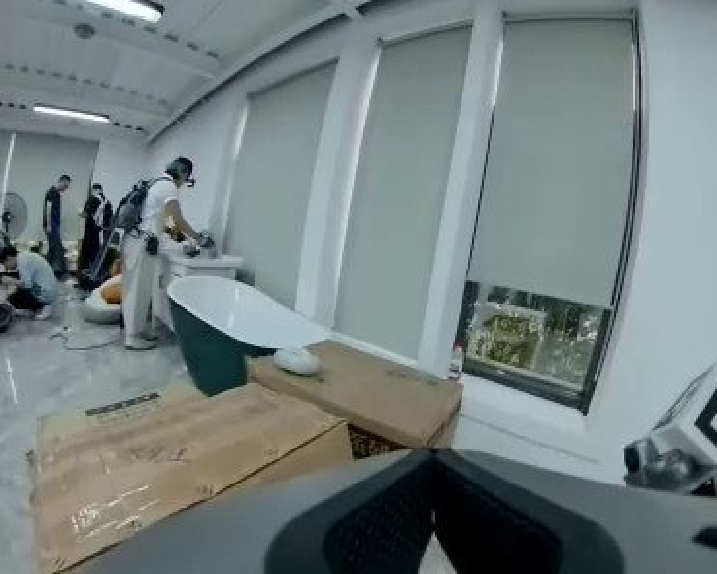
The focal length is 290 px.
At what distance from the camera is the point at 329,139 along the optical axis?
1.87 m

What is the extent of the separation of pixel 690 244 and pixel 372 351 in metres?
1.66

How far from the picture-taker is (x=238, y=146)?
2.95 meters

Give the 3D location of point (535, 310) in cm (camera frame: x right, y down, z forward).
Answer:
(88.8, 11.2, 130.2)

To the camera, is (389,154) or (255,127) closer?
(389,154)

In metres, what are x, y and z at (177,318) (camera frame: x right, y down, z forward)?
(-1.094, 0.171, 1.694)

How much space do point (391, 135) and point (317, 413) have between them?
5.569 ft

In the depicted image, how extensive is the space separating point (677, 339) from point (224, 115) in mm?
4062

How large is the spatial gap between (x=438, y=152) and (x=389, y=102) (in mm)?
564

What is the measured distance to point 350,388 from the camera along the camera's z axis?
0.98m

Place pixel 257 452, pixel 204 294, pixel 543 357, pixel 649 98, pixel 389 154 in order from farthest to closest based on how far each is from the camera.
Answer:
pixel 204 294, pixel 389 154, pixel 543 357, pixel 649 98, pixel 257 452

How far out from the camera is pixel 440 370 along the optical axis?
137.7cm

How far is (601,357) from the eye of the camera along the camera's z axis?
1059 mm

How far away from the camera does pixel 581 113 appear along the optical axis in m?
1.06

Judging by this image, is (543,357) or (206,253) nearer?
(543,357)

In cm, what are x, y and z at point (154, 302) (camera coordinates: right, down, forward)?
(-205.2, 12.8, 276.7)

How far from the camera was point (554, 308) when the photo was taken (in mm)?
1238

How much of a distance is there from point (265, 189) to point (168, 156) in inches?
114.30

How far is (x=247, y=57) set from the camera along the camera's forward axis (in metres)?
2.44

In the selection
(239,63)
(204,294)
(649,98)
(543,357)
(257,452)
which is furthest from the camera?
(239,63)

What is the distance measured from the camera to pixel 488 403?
1.14 meters

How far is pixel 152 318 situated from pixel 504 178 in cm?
334.0
